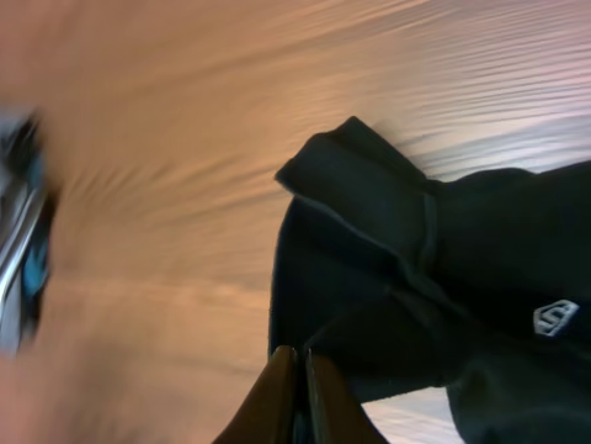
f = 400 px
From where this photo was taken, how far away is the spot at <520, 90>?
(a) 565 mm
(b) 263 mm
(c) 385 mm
b
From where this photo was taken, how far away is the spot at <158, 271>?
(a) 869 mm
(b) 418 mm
b
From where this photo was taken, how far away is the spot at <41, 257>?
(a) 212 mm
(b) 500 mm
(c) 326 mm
b
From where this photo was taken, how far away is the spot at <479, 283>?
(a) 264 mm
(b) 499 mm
a
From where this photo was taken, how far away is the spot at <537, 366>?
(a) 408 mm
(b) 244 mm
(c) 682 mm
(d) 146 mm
b
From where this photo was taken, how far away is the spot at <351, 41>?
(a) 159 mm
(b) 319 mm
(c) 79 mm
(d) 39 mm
b
